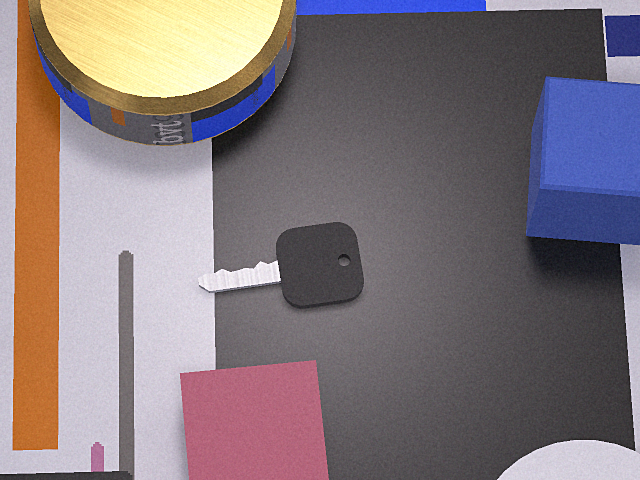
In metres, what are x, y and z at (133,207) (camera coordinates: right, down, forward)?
(-0.060, -0.010, 0.767)

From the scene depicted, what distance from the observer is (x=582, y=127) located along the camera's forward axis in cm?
72.9

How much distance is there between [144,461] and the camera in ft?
2.428

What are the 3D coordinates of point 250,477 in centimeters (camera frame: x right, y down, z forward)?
(-2.1, 7.0, 71.0)

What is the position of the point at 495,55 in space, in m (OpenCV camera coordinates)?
(0.058, -0.061, 0.787)

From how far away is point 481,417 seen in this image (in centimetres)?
74.6

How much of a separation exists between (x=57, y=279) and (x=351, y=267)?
0.306ft

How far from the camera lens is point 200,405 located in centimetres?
71.7

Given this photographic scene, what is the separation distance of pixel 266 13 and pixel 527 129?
9.5cm

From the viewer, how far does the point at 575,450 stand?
0.724 meters

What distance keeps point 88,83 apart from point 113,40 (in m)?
0.016

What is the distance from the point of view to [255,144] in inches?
30.51

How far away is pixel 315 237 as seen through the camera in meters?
0.762

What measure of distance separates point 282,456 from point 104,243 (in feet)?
0.326

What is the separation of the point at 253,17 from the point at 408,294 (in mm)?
100

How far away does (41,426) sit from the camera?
2.438 ft

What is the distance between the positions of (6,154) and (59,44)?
0.046 metres

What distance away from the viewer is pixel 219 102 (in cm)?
74.7
